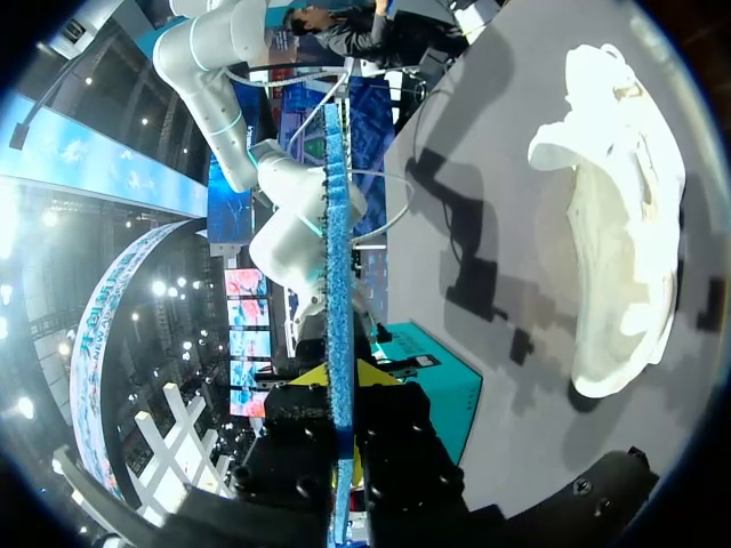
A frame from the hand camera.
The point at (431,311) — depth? 0.57 meters
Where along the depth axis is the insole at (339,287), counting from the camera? 0.07 meters
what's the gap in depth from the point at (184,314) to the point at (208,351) 0.88 meters
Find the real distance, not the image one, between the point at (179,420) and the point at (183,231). 4.53 meters
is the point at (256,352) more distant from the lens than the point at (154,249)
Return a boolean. true
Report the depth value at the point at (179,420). 3.63 meters
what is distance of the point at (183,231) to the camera 4.63 meters
